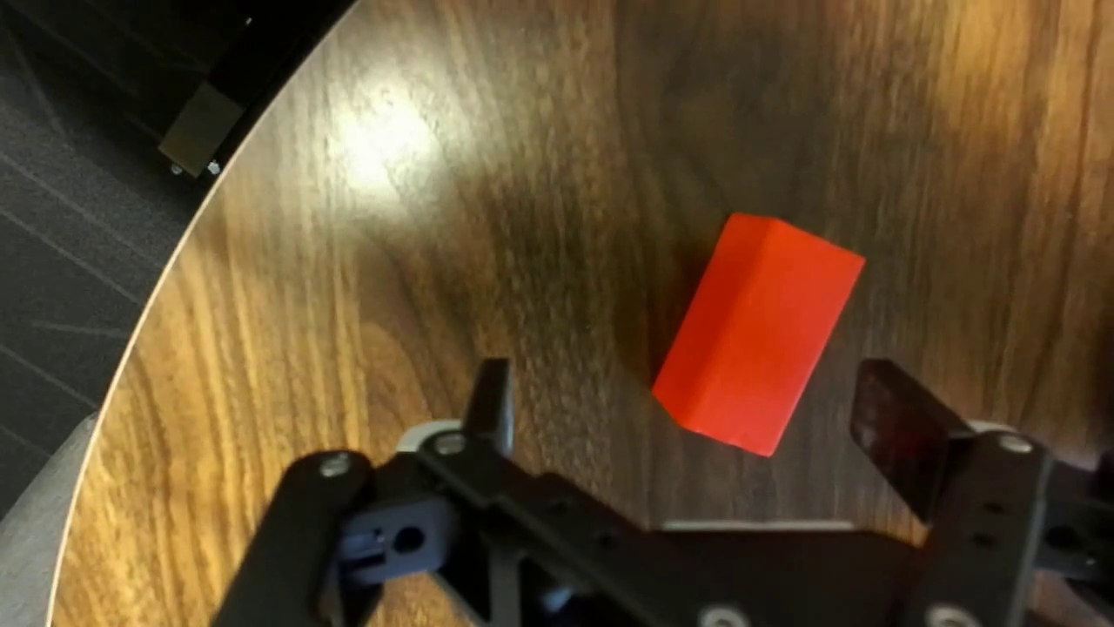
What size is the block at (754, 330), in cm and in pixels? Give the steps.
Actual size ≈ 5.9 cm
Edge pixels: (708, 435), (800, 230)
Apparent size = √((800 - 708)² + (435 - 230)²) = 225 px
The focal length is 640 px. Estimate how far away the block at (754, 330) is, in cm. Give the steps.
Distance from the camera = focal length × actual size / apparent size = 640 × 5.9 / 225 = 16.8 cm
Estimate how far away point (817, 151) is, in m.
0.193
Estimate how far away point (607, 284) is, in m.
0.193
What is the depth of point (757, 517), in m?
0.214
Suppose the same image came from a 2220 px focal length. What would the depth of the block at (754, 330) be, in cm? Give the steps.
Distance from the camera = focal length × actual size / apparent size = 2220 × 5.9 / 225 = 58.2 cm
